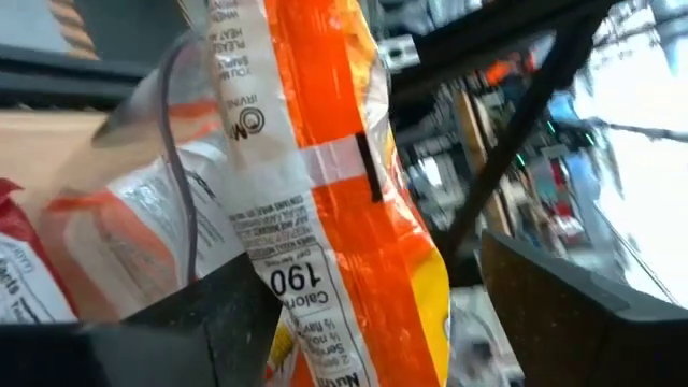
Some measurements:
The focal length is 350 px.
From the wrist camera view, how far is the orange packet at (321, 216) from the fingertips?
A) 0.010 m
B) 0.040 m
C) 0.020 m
B) 0.040 m
